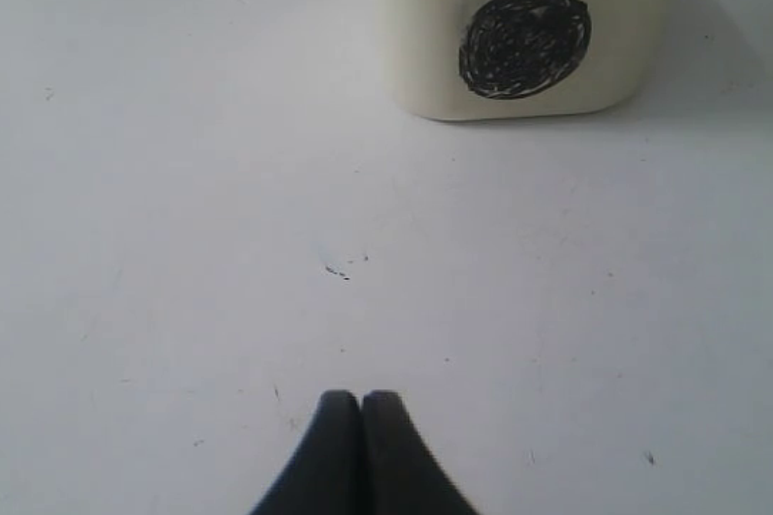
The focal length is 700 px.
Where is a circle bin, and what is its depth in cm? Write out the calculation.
Location: (424, 30)
Edge pixels: (381, 33), (659, 33)
Size in the image = 659 - 381 = 278 px
Real size ~ 14.3 cm
Distance from the camera = focal length * real size / size in the image = 700 * 14.3 / 278 = 36.0 cm
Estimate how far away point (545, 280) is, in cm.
31.1
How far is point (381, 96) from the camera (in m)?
0.434
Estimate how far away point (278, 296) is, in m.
0.312
